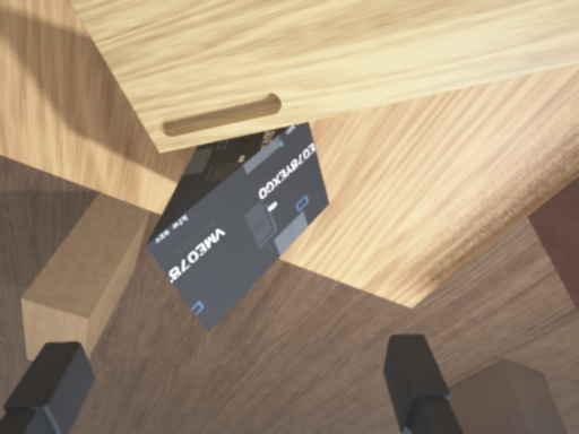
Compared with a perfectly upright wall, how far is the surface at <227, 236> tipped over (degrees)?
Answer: about 34°
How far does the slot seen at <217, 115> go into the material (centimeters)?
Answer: about 0.5 cm
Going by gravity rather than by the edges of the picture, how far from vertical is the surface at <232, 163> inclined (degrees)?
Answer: about 0°
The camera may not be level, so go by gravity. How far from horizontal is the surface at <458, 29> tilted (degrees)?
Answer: about 0°
